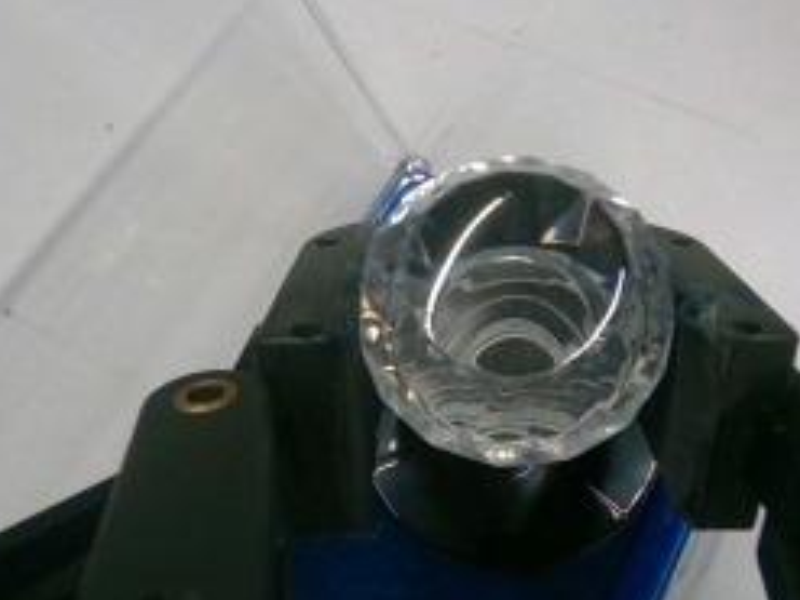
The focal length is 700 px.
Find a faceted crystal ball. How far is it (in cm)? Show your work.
Pixel: (516, 293)
Endpoints: (516, 160), (516, 465)
Apparent span = 465 - 160 = 305 px
Real span: about 4.4 cm
Depth = focal length * real span / apparent span = 700 * 4.4 / 305 = 10.1 cm
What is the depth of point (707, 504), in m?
0.089
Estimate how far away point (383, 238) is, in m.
0.103
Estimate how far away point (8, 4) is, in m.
0.197
